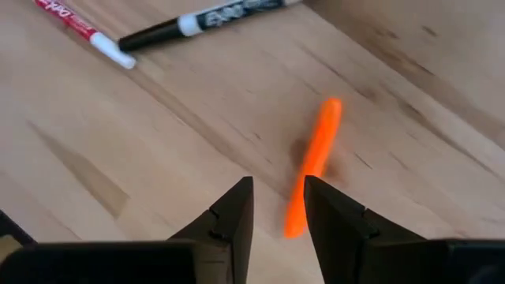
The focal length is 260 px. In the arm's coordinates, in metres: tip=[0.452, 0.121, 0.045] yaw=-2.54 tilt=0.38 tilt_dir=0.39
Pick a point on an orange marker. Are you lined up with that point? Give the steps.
Orange marker: at (316, 158)
Spot straight below the gripper: (303, 153)
Gap right in the image: about 0.009 m
Gap up in the image: about 0.001 m
Image right, in the arm's axes = (cos(yaw), sin(yaw)) = (cos(-2.54), sin(-2.54)) = (-0.824, -0.566)
Image up, in the arm's axes = (-sin(yaw), cos(yaw)) = (0.566, -0.824)
Move = gap right * image right + gap up * image up = 0.009 * (-0.824, -0.566) + 0.001 * (0.566, -0.824) = (-0.007, -0.006) m
New position = tip + move = (0.452, 0.121) + (-0.007, -0.006) = (0.445, 0.115) m
Length of the move = sqrt((-0.007)^2 + (-0.006)^2) = 0.009 m
Lined up (within 0.02 m)? 0.009 < 0.02, so yes
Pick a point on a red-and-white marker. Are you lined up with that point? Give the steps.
Red-and-white marker: at (79, 28)
Spot straight below the gripper: (303, 153)
Gap right in the image: about -0.145 m
Gap up in the image: about 0.074 m
Image right, in the arm's axes = (cos(yaw), sin(yaw)) = (cos(-2.54), sin(-2.54)) = (-0.824, -0.566)
Image up, in the arm's axes = (-sin(yaw), cos(yaw)) = (0.566, -0.824)
Move = gap right * image right + gap up * image up = -0.145 * (-0.824, -0.566) + 0.074 * (0.566, -0.824) = (0.161, 0.021) m
New position = tip + move = (0.452, 0.121) + (0.161, 0.021) = (0.613, 0.142) m
Length of the move = sqrt(0.161^2 + 0.021^2) = 0.162 m
Lined up (within 0.02 m)? 0.162 >= 0.02, so no
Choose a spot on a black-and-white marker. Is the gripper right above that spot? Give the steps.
Black-and-white marker: at (204, 19)
Spot straight below the gripper: (303, 153)
Gap right in the image: about -0.055 m
Gap up in the image: about 0.074 m
Image right, in the arm's axes = (cos(yaw), sin(yaw)) = (cos(-2.54), sin(-2.54)) = (-0.824, -0.566)
Image up, in the arm's axes = (-sin(yaw), cos(yaw)) = (0.566, -0.824)
Move = gap right * image right + gap up * image up = -0.055 * (-0.824, -0.566) + 0.074 * (0.566, -0.824) = (0.087, -0.030) m
New position = tip + move = (0.452, 0.121) + (0.087, -0.030) = (0.539, 0.091) m
Length of the move = sqrt(0.087^2 + (-0.030)^2) = 0.092 m
Lined up (within 0.02 m)? 0.092 >= 0.02, so no
